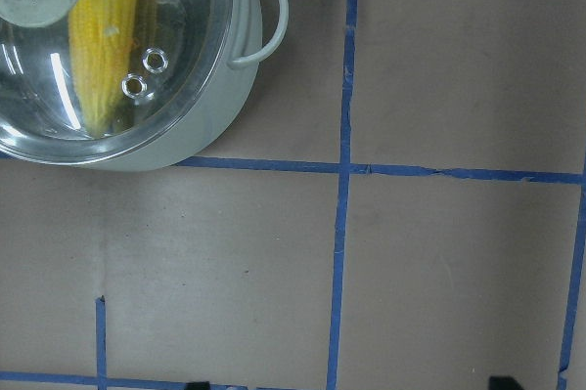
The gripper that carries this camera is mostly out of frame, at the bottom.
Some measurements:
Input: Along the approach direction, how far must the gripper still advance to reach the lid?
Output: About 214 millimetres along the axis.
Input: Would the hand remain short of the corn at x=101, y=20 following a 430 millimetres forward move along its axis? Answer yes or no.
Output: No.
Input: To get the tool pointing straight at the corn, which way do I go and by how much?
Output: Slide 175 millimetres left and 193 millimetres up.
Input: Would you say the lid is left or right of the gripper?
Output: That's left.
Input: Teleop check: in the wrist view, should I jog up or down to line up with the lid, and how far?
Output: Just 150 millimetres up.
